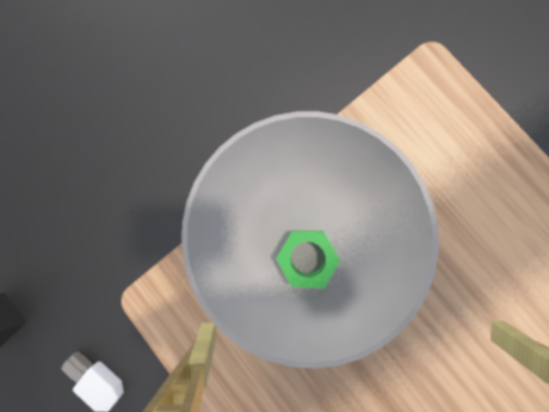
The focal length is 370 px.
If you stretched a string from the nut near (308, 277) straight to pixel (272, 82), how long would it be? 12.7 centimeters
Quick one: depth of the nut near (308, 277)? 21.5 centimeters
How far is the plug near (93, 382) away from the bowl near (309, 194)? 18.0 centimeters
